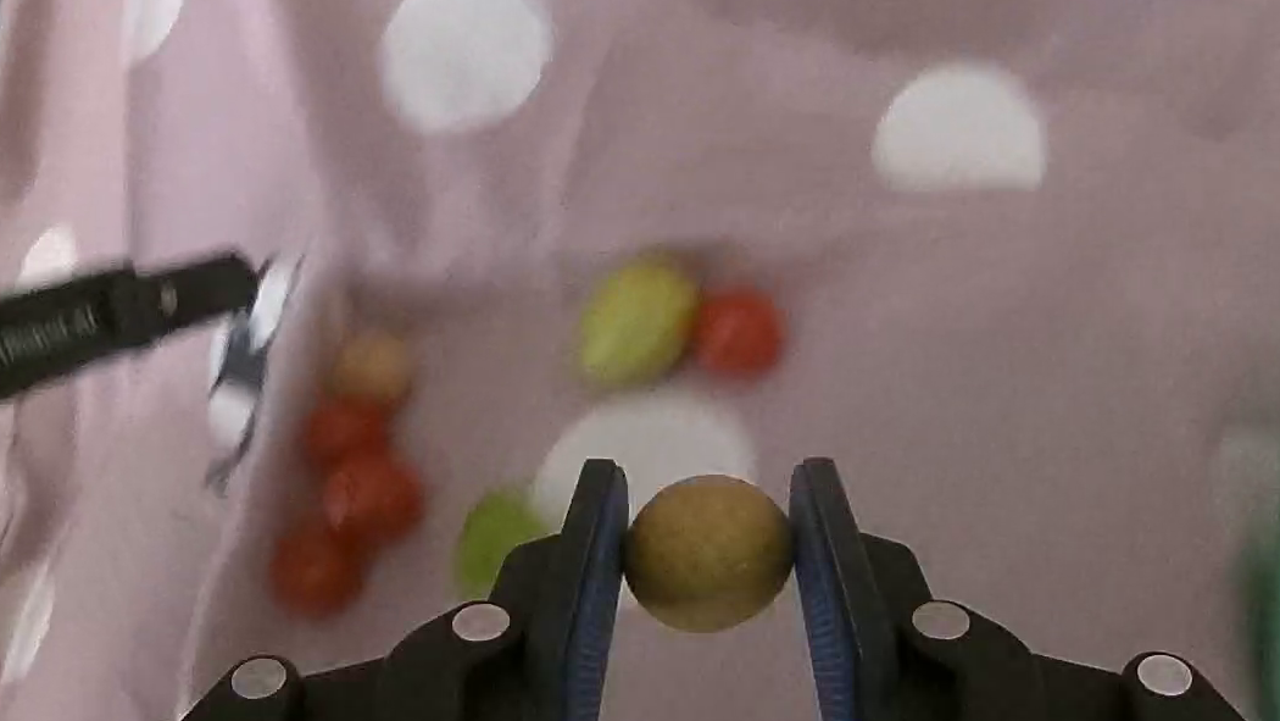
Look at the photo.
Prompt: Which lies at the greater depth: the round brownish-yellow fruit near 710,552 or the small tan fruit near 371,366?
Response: The small tan fruit lies farther out.

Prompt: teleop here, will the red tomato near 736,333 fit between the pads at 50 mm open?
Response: yes

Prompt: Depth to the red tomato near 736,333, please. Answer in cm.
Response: Roughly 22.9 cm from the viewpoint.

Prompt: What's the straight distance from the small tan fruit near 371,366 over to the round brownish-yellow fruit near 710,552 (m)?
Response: About 0.185 m apart.

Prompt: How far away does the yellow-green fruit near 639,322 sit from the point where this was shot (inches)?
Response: It's 9.0 in away.

